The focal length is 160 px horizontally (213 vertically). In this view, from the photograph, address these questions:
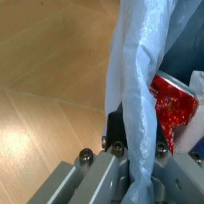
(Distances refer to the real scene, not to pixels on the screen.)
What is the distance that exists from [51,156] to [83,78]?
0.286m

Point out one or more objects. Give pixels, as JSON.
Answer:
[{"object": "red wrapper", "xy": [175, 106]}, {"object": "bag", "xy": [140, 78]}]

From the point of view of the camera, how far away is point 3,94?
2.155 feet

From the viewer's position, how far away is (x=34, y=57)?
0.717 m

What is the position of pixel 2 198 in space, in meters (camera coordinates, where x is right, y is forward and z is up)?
(-0.344, 0.574, -0.252)

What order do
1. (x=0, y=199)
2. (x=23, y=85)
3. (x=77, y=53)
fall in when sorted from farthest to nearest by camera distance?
(x=77, y=53) > (x=23, y=85) > (x=0, y=199)

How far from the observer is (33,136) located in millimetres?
643

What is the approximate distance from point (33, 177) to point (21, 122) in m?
0.166

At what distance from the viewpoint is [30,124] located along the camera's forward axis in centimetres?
65.1

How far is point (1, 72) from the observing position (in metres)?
0.675

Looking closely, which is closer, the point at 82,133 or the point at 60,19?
the point at 82,133

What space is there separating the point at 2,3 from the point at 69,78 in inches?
14.88

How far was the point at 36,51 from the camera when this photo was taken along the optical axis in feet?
2.378

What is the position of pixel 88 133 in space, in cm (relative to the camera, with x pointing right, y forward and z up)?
(-5.3, 69.2, -10.2)

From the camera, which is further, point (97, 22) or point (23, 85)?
point (97, 22)

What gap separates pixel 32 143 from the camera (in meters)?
0.637

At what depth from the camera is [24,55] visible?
711 millimetres

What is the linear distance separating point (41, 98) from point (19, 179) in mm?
241
